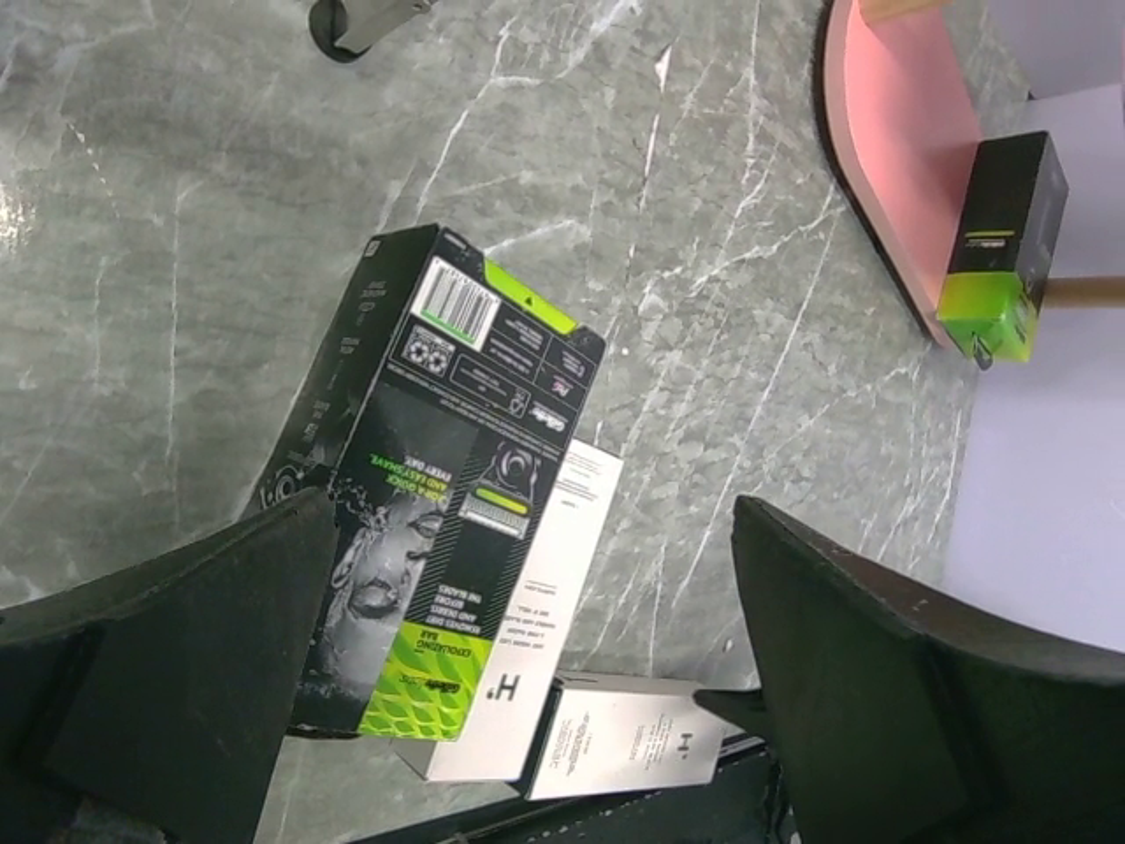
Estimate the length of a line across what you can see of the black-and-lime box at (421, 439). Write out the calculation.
Real size ≈ 17.9 cm
Endpoints: (313, 731), (489, 260)
Size in pixels = √((489 - 313)² + (731 - 260)²) = 503 px
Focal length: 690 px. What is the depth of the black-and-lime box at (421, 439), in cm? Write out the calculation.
Depth = focal length × real size / size in pixels = 690 × 17.9 / 503 = 24.6 cm
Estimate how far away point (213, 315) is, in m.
0.249
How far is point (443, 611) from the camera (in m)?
0.264
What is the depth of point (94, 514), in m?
0.231
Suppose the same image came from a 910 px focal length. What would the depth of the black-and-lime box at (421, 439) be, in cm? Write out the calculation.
Depth = focal length × real size / size in pixels = 910 × 17.9 / 503 = 32.4 cm
